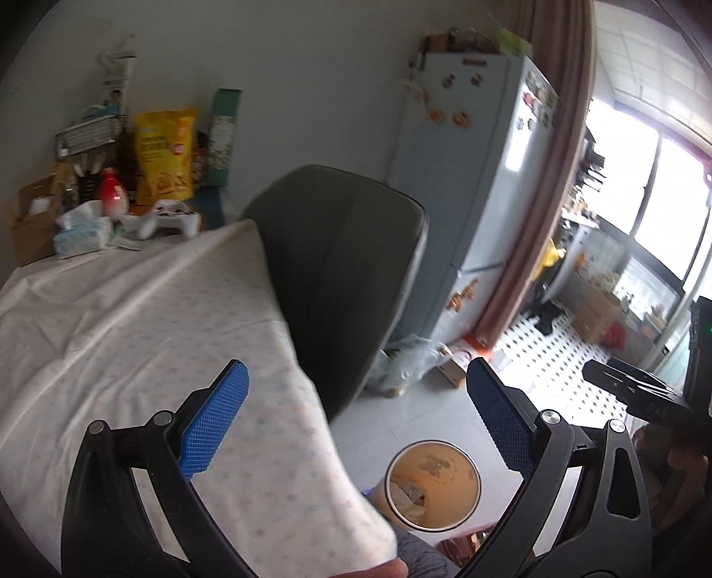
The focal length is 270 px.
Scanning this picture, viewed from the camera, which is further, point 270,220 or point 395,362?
point 395,362

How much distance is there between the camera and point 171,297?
35.4 centimetres

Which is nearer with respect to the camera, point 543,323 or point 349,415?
point 349,415

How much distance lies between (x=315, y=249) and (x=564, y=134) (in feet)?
3.873

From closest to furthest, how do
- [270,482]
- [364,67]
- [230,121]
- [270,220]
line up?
[270,482] < [270,220] < [230,121] < [364,67]

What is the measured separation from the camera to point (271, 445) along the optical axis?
0.224 metres

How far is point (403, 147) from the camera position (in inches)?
42.80

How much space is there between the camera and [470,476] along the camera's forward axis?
19.93 inches

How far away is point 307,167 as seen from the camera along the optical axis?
625 mm

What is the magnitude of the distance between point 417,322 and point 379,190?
779mm

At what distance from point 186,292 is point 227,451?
0.265 metres

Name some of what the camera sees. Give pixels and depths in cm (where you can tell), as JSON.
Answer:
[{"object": "tissue pack", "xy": [82, 231]}, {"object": "table", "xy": [134, 311], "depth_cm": 30.7}]

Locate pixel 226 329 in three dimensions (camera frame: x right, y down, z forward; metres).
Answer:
(-0.174, 0.060, 0.336)

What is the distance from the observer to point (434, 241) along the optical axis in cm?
106.1

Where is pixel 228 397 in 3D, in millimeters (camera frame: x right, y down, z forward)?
(-49, 43, 90)

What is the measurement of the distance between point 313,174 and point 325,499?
24.71 inches

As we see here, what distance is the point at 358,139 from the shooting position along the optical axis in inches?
41.24

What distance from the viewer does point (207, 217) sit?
0.610 m
